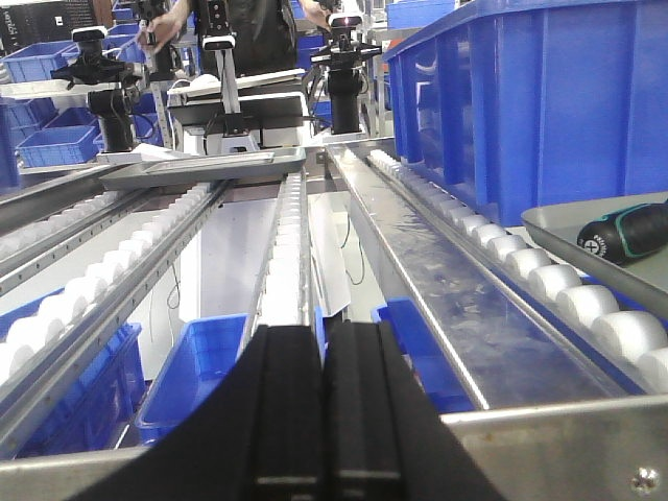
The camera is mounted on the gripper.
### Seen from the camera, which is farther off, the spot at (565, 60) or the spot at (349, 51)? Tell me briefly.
The spot at (349, 51) is further.

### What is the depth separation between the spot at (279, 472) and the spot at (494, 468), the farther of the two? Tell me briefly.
Roughly 98 mm.

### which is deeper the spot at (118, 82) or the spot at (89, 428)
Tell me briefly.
The spot at (118, 82) is deeper.

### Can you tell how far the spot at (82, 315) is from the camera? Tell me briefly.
Its depth is about 355 mm.

